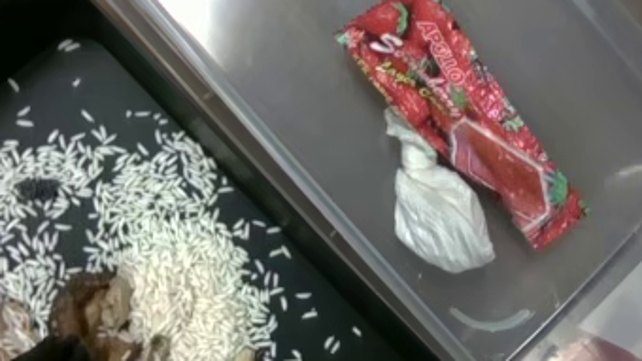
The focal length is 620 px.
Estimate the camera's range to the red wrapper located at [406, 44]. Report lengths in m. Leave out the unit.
0.28
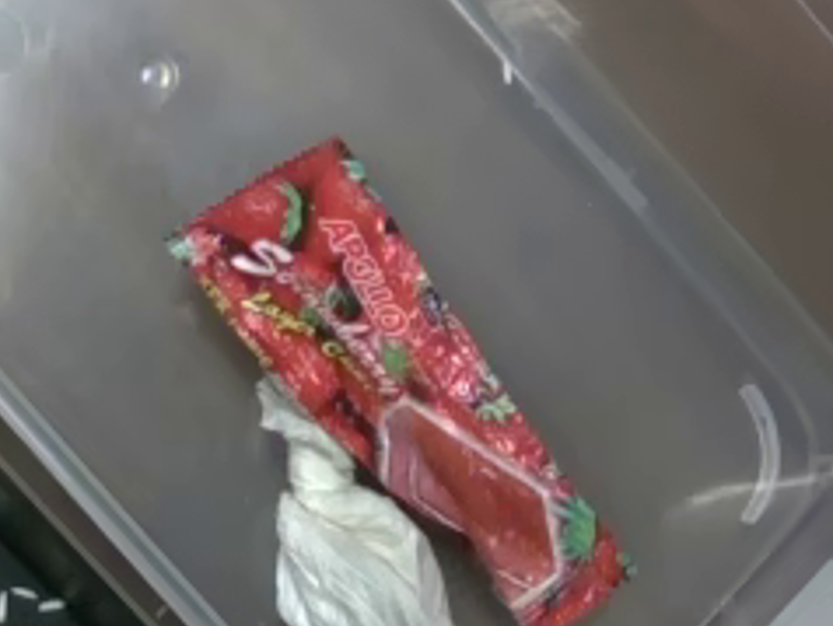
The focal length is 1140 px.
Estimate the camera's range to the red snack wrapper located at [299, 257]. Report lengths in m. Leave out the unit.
0.28
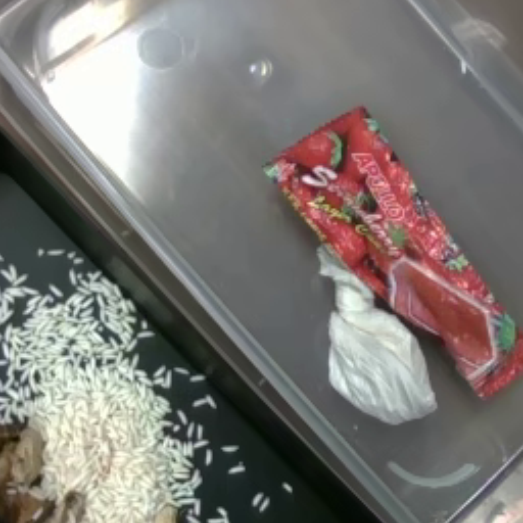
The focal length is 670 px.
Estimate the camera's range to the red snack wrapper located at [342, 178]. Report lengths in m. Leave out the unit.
0.28
